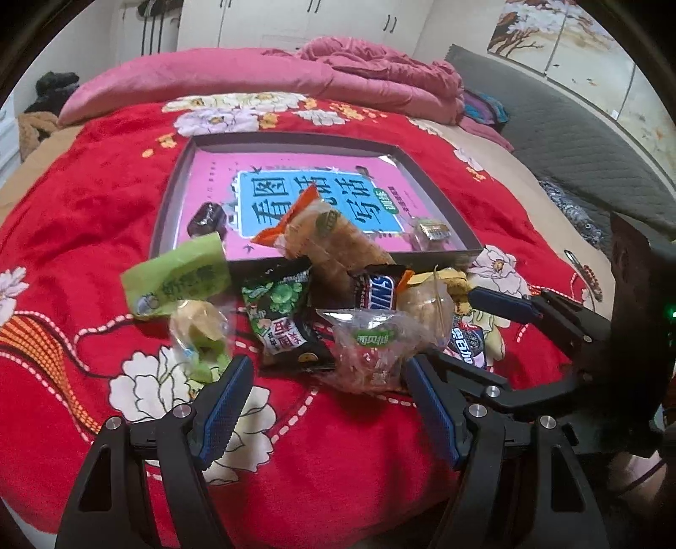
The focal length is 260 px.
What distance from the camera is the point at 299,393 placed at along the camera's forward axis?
15.0cm

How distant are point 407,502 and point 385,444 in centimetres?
4.5

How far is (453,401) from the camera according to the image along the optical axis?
7.8 cm

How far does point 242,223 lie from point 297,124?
24.9cm

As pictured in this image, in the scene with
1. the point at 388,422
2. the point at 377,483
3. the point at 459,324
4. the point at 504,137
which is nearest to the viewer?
the point at 377,483

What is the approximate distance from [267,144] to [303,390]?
0.997 feet

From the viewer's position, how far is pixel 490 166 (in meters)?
0.618

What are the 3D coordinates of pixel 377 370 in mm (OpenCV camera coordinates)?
(22, 40, 123)

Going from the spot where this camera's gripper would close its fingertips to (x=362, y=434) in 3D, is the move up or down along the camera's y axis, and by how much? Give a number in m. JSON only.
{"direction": "down", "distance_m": 0.053}

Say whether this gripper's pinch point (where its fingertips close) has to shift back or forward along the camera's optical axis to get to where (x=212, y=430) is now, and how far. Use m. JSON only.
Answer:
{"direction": "back", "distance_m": 0.064}

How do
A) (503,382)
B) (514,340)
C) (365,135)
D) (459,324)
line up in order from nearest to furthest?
(503,382)
(459,324)
(514,340)
(365,135)

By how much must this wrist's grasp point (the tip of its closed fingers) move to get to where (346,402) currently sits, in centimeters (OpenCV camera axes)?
(0.8, 3.6, 2.2)

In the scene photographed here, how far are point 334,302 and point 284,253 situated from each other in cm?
4.3

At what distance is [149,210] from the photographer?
19.9cm

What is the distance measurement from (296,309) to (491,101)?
1.777 m

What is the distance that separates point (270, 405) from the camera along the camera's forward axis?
13.9 centimetres

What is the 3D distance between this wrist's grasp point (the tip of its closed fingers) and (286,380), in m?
0.042

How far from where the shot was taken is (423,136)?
0.481 m

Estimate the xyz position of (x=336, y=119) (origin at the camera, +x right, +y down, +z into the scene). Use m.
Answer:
(0.005, -0.299, 0.388)

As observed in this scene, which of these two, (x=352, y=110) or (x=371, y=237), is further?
(x=352, y=110)

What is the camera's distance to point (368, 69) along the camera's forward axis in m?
0.572

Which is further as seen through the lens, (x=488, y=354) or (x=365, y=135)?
(x=365, y=135)

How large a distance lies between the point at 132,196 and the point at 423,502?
1.190ft

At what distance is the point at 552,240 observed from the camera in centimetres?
44.7

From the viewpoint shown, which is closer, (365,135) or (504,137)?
(365,135)

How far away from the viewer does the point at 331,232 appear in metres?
0.147

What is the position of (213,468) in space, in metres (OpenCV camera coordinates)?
(-0.063, 0.095, 0.103)
